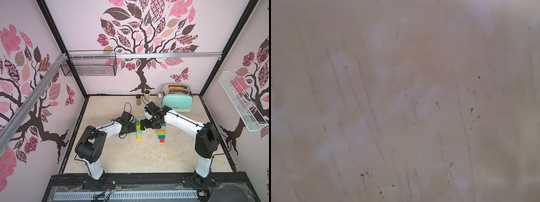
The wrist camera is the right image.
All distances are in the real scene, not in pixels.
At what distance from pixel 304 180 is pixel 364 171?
0.065 ft

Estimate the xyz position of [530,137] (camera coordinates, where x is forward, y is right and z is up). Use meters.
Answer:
(0.102, 0.055, -0.015)

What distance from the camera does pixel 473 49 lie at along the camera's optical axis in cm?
9.8

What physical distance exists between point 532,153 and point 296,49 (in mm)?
98

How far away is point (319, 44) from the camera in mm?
95

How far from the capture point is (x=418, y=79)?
9.8 centimetres

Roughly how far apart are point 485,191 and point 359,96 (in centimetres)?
6.3

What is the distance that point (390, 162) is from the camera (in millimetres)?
98

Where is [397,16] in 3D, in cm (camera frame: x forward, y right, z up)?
(9.6, -0.2, 2.8)

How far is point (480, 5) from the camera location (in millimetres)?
98

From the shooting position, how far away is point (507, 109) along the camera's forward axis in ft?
0.330

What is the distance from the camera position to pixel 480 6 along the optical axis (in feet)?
0.322

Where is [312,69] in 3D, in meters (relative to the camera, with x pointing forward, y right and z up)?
(0.095, -0.030, 0.010)

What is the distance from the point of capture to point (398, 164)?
0.098 meters

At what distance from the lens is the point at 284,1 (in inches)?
3.69

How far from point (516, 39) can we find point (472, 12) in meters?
0.021

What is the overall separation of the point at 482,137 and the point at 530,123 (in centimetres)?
2.3
